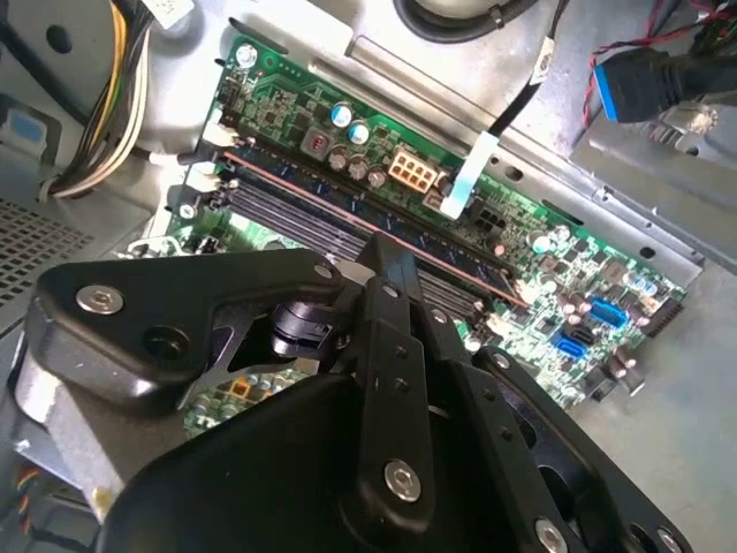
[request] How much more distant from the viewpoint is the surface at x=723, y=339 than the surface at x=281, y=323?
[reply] 101 mm.
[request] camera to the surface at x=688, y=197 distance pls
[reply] 137 mm.
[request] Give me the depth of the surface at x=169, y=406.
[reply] 68 mm.
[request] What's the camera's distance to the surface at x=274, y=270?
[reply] 101 mm.
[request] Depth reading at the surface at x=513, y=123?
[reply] 206 mm.
